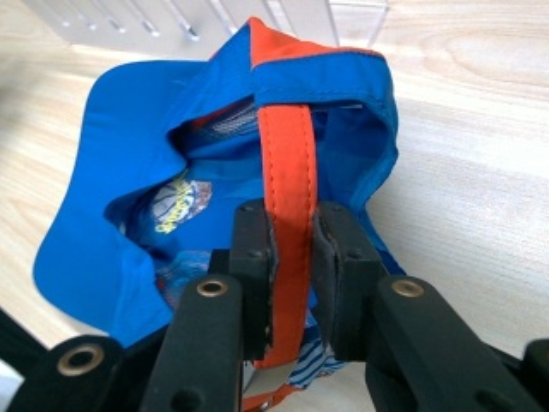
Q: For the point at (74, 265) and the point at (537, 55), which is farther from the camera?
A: The more distant is the point at (74, 265).
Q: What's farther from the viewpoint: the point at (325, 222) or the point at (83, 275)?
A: The point at (83, 275) is deeper.
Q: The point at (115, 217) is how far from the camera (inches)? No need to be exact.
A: Its depth is about 9 inches.
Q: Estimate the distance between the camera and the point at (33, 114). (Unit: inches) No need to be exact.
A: 13 inches, roughly.
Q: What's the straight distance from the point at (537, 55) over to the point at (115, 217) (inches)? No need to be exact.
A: Roughly 10 inches in a straight line.
